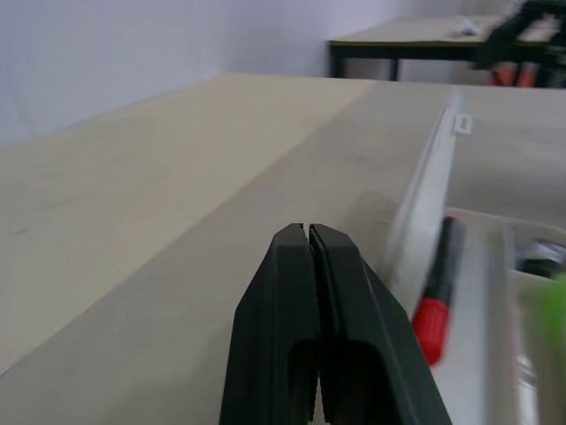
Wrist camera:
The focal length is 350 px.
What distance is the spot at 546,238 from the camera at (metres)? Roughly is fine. About 0.23 metres.
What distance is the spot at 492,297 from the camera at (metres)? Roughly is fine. About 0.20 metres.
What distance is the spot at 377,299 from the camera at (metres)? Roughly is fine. About 0.07 metres.
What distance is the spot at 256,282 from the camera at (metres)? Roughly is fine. About 0.07 metres.
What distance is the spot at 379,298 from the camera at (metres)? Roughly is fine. About 0.07 metres.
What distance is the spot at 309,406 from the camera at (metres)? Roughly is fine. About 0.06 metres.
